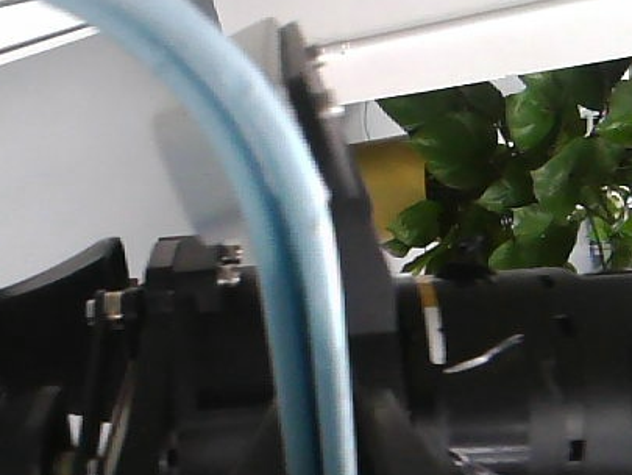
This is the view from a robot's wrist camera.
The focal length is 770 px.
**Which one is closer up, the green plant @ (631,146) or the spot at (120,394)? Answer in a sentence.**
When the green plant @ (631,146) and the spot at (120,394) are compared by distance to the camera, the closer is the spot at (120,394).

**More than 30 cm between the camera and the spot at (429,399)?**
No

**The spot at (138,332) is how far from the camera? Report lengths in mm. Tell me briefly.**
The depth of the spot at (138,332) is 189 mm.

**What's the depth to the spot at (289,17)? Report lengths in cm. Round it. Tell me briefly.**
The spot at (289,17) sits 127 cm from the camera.

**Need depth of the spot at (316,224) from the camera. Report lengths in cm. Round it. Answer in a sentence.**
The spot at (316,224) has a depth from the camera of 9 cm.

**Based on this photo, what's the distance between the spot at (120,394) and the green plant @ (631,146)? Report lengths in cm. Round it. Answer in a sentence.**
The 3D distance between the spot at (120,394) and the green plant @ (631,146) comes to 138 cm.

